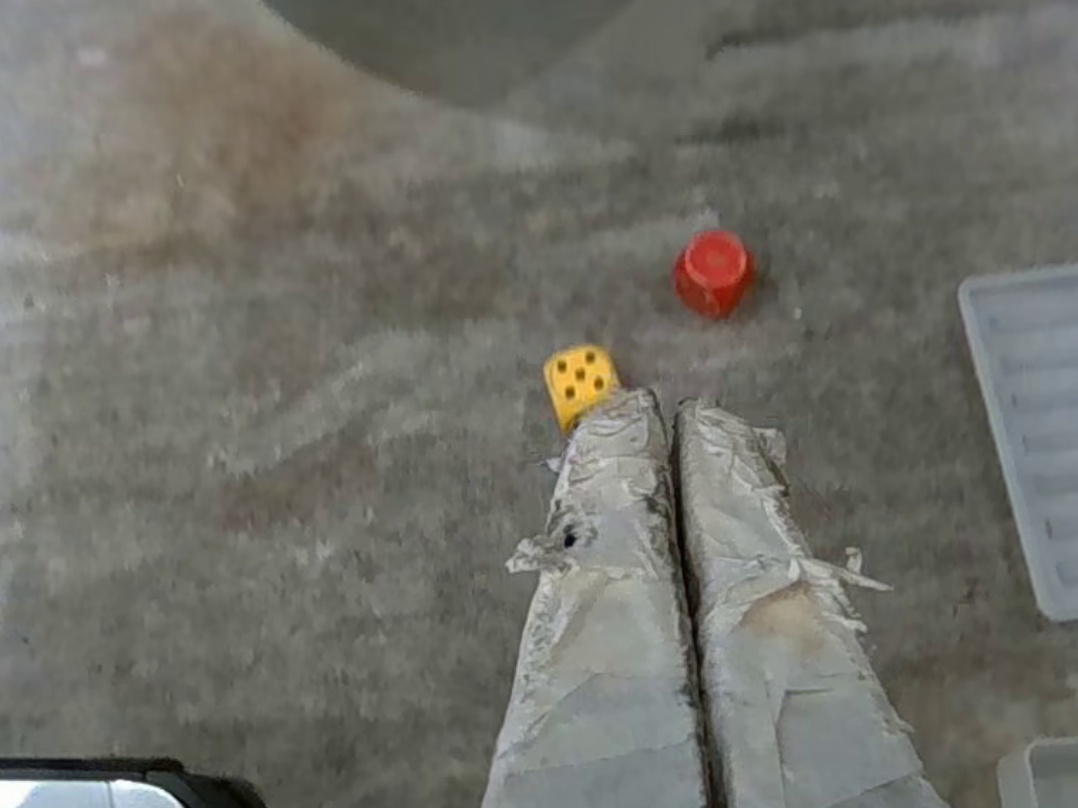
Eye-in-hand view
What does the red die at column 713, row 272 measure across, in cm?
About 5.8 cm.
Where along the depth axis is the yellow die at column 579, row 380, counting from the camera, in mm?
About 668 mm.
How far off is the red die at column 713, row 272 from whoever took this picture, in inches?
About 27.1 in.
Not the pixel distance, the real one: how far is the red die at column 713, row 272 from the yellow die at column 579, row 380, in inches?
About 5.2 in.
